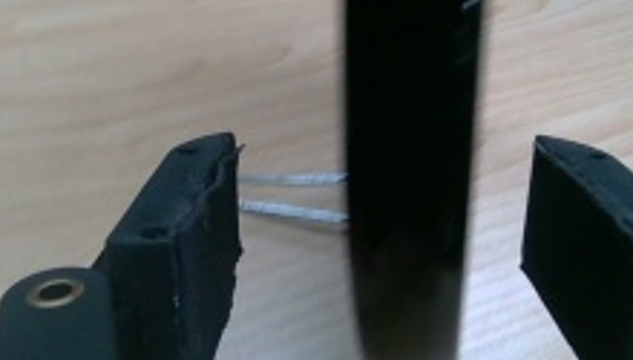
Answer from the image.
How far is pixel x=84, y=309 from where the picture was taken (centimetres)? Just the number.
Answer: 6.6
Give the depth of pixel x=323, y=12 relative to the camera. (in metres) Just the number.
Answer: 0.326
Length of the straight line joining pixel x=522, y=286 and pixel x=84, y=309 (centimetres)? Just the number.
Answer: 16.9
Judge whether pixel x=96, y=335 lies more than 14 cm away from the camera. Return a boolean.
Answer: False
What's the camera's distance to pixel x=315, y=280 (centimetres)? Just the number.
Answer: 20.1
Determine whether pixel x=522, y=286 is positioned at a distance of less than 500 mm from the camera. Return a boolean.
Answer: True
